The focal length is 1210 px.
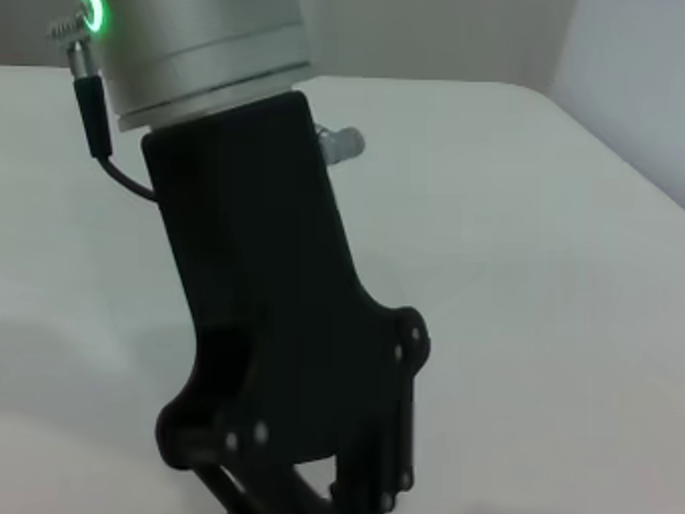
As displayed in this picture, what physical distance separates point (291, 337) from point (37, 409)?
173 millimetres

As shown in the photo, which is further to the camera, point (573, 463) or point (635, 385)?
point (635, 385)

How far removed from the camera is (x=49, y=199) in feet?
1.93

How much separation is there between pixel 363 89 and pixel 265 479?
0.52 m

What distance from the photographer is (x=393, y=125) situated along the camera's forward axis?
765mm

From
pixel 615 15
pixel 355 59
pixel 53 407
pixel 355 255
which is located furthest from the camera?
pixel 355 59

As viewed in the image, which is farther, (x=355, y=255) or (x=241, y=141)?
(x=355, y=255)

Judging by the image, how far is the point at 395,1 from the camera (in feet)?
4.29

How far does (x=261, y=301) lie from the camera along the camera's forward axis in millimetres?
310

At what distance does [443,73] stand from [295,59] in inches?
36.77

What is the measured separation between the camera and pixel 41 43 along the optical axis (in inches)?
72.04

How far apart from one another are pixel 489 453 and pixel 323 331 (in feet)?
0.62

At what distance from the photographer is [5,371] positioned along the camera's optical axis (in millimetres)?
464

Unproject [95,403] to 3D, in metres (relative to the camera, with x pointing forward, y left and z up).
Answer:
(0.459, 0.094, -0.056)

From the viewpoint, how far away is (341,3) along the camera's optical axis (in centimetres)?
142.4

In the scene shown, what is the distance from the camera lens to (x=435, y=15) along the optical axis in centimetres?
123.7

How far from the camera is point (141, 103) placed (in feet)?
1.00

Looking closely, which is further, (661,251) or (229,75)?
(661,251)

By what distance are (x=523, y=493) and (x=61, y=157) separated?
30.6 cm

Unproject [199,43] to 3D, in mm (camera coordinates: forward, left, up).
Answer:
(299, 36, 54)

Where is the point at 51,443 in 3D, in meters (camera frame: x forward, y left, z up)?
(0.434, 0.105, -0.067)

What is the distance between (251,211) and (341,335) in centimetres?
4.1

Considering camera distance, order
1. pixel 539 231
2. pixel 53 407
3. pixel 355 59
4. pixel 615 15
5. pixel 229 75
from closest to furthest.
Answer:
pixel 229 75 → pixel 53 407 → pixel 539 231 → pixel 615 15 → pixel 355 59
